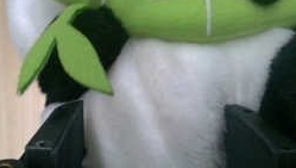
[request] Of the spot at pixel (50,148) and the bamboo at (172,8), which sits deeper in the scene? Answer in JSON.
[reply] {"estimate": "bamboo at (172,8)"}
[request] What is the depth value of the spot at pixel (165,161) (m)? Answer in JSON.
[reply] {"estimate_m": 0.098}
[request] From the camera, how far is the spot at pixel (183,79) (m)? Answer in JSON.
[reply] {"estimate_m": 0.097}
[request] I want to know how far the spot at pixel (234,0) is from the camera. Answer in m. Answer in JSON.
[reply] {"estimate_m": 0.103}
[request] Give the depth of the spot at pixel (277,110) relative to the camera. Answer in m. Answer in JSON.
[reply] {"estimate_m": 0.085}
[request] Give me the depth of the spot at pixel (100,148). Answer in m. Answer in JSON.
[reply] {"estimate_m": 0.090}
